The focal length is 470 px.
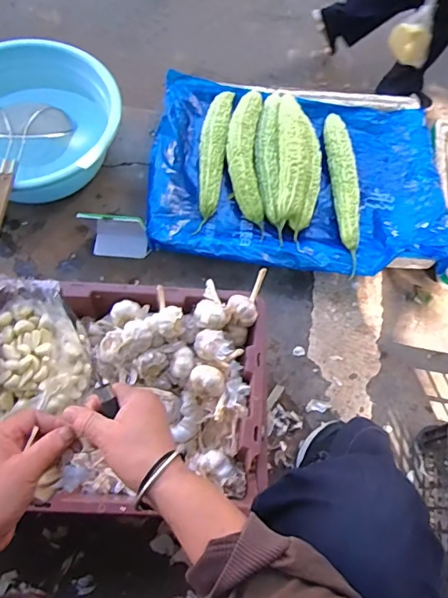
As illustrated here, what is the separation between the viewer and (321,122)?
3.600ft

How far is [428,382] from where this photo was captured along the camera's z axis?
36.08 inches

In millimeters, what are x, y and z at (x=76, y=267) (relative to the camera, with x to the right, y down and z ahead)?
(-299, -64, 953)

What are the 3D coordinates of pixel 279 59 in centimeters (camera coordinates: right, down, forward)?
(24.6, -106.9, 209.5)

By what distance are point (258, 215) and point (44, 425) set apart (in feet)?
2.18

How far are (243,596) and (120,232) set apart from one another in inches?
30.58

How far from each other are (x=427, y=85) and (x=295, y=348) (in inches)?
69.67

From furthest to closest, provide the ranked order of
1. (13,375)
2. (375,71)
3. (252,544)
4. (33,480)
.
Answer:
(375,71)
(13,375)
(33,480)
(252,544)

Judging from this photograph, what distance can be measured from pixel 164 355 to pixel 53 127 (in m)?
0.55

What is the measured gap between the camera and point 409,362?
0.93 m

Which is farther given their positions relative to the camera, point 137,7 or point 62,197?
point 137,7

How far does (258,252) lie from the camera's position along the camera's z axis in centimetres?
93.2

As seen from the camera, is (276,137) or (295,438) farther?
(276,137)

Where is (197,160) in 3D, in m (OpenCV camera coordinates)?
(-0.058, -0.307, 1.038)

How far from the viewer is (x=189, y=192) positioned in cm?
99.9

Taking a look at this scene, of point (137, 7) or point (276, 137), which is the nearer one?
point (276, 137)

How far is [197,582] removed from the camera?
1.127 feet

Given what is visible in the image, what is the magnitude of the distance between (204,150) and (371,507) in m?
0.81

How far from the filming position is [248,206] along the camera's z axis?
3.172 ft

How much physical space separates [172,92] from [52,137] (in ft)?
0.93

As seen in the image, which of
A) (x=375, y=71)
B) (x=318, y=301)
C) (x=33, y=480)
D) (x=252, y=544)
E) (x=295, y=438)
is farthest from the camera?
(x=375, y=71)

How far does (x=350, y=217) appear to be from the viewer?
94.5 cm

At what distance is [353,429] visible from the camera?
22.67 inches
